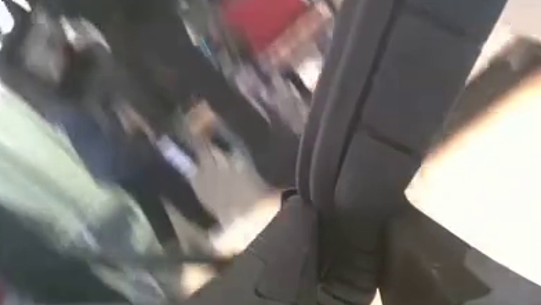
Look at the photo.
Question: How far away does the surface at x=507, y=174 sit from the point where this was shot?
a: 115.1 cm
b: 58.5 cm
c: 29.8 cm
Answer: c

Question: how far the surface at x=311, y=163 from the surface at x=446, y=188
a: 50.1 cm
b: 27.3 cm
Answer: b

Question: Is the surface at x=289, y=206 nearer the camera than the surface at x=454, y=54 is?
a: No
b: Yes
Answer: a

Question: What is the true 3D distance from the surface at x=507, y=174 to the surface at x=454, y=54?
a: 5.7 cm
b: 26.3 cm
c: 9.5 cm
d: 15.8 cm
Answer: b

